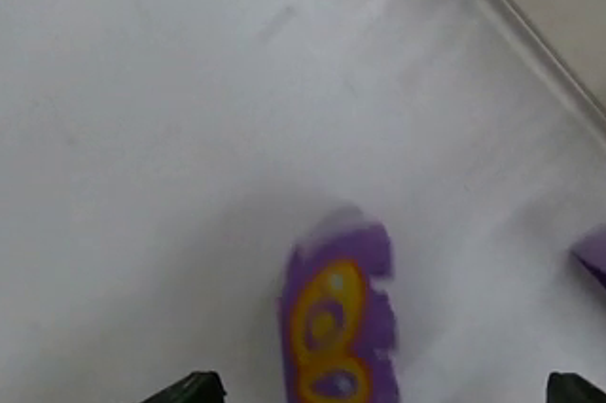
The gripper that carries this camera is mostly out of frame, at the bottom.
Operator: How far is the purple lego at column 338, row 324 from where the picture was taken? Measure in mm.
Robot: 148
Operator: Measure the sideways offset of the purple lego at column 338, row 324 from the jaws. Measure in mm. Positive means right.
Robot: -8
